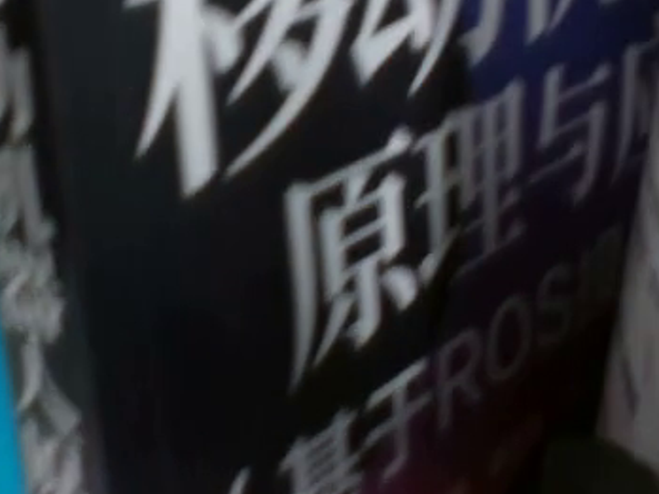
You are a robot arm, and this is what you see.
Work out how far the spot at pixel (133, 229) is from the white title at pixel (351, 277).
3 centimeters

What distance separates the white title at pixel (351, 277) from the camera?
11 centimeters

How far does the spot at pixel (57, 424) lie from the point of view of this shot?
10 centimeters

